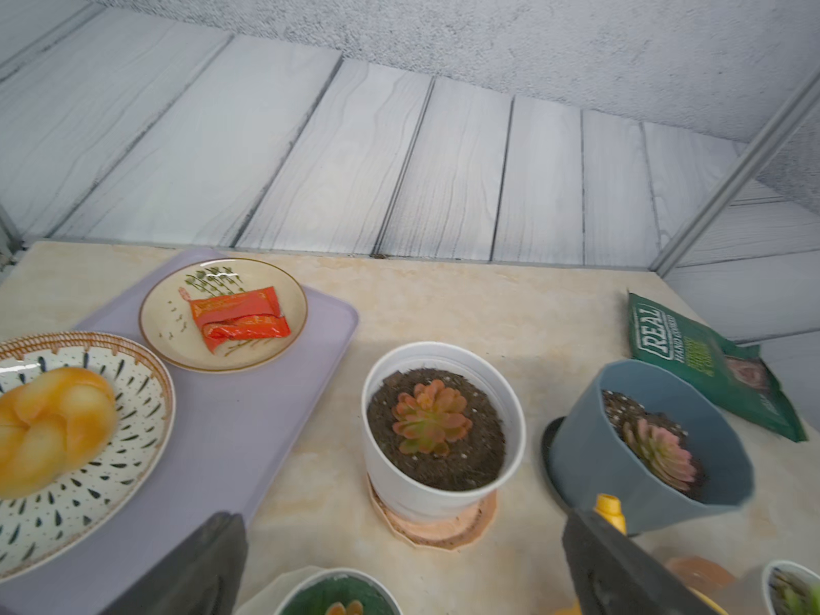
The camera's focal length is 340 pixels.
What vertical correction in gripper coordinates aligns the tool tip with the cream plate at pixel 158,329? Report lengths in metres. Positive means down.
0.087

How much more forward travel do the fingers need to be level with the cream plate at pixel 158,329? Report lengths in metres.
0.275

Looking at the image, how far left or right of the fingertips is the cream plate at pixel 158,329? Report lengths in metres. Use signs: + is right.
-0.261

